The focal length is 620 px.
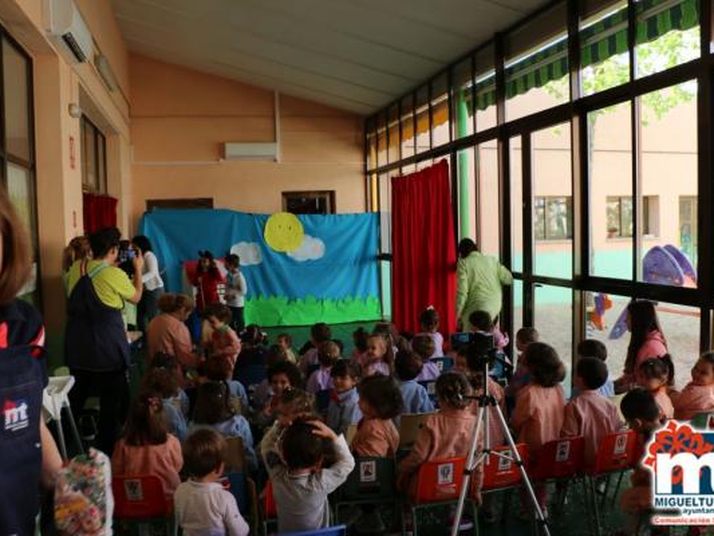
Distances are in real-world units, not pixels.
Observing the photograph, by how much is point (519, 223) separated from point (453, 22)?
1796 millimetres

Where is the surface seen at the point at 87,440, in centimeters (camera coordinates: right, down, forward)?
(-166, 106, 382)

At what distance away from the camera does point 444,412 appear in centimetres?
260

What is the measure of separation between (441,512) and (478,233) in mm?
3712

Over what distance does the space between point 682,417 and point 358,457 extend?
149 centimetres

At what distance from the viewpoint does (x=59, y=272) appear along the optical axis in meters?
4.49

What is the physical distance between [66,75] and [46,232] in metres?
1.20

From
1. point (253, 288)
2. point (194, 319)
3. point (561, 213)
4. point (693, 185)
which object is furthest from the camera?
point (253, 288)

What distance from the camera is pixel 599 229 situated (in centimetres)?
440

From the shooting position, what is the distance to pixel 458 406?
2579mm

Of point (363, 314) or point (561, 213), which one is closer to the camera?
point (561, 213)

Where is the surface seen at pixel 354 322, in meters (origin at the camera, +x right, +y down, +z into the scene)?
(-0.04, 0.79, 9.03)

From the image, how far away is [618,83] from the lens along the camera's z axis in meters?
3.95

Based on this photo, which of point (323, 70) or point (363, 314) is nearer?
point (323, 70)

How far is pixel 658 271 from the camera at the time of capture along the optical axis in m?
3.71

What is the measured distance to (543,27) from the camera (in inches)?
184

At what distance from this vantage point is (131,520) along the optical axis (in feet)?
7.62

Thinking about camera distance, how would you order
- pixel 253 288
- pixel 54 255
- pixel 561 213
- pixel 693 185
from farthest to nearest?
pixel 253 288, pixel 561 213, pixel 54 255, pixel 693 185

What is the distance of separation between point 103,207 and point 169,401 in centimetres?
417

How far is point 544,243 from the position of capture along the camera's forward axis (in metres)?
5.28

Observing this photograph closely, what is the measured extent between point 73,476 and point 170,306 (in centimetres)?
328

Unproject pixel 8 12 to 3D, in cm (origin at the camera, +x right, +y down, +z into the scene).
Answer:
(-195, -143, 347)
